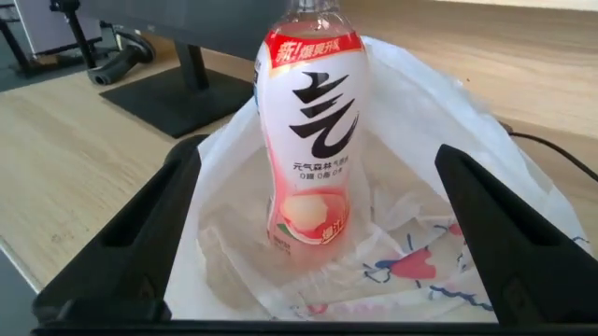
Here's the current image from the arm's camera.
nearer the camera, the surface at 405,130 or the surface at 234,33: surface at 405,130
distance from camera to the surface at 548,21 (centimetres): 37.0
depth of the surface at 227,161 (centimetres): 21.0
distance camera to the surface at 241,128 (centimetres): 20.9
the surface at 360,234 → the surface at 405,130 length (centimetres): 9.8
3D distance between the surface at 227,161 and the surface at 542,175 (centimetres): 21.7
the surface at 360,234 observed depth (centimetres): 26.8
